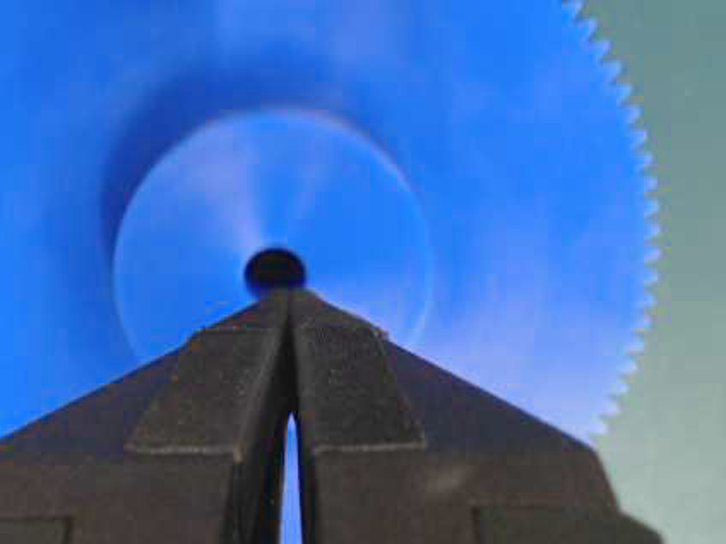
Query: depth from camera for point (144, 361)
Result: It's 8.4 inches away.
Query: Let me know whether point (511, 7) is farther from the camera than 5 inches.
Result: Yes
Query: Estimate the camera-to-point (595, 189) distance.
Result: Around 8.8 inches.
